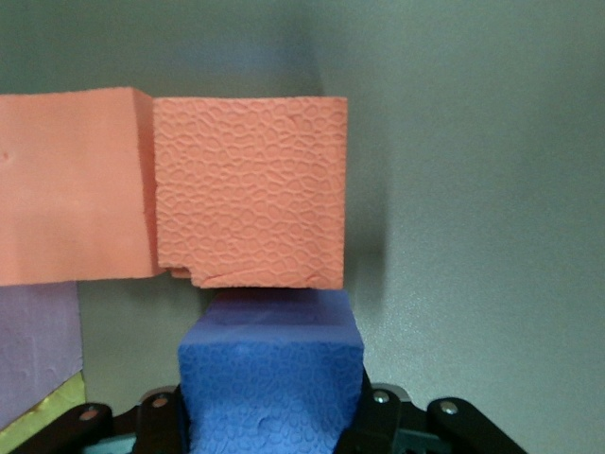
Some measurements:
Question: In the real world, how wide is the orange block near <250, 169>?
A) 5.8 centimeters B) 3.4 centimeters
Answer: A) 5.8 centimeters

